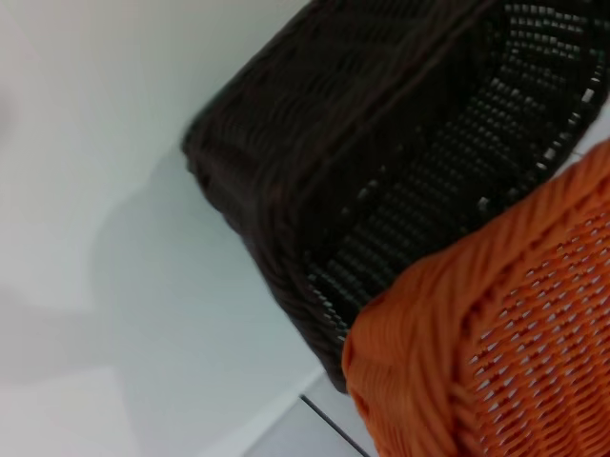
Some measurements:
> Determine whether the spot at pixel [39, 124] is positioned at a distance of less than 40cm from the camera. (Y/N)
Y
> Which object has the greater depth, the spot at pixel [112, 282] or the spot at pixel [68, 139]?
the spot at pixel [112, 282]
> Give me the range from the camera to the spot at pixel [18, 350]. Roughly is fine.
approximately 27cm
